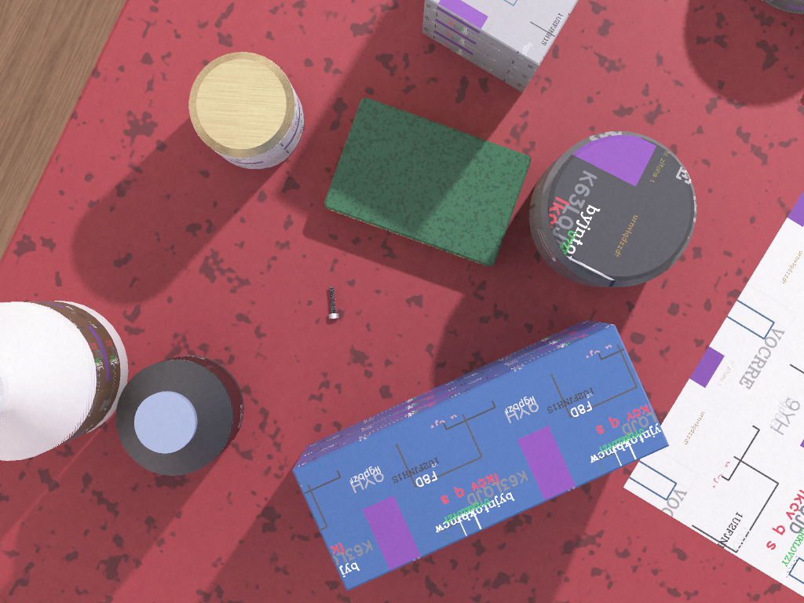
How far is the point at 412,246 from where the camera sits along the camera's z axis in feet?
4.750

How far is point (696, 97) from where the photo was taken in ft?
4.749

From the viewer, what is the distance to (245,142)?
4.309ft

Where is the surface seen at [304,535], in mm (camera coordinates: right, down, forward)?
(-54, 129, 1448)

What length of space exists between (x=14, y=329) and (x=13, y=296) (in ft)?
0.708

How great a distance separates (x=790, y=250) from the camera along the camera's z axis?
4.749ft

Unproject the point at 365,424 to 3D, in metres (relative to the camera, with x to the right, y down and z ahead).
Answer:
(-0.019, 0.064, 1.384)

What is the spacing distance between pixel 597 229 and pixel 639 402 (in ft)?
0.328

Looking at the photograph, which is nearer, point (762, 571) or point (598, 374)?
point (598, 374)

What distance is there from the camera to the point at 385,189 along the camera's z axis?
1.418 meters

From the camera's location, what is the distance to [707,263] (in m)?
1.448

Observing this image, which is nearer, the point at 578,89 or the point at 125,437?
the point at 125,437

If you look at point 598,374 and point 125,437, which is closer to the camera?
point 598,374

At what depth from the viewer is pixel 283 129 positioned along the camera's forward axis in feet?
4.316

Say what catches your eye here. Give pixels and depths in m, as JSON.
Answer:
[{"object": "sponge", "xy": [427, 182], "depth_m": 1.418}, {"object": "bottle", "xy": [179, 414], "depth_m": 1.290}]

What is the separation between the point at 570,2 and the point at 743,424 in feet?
0.967

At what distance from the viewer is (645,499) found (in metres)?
1.448

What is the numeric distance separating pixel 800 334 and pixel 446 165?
217mm
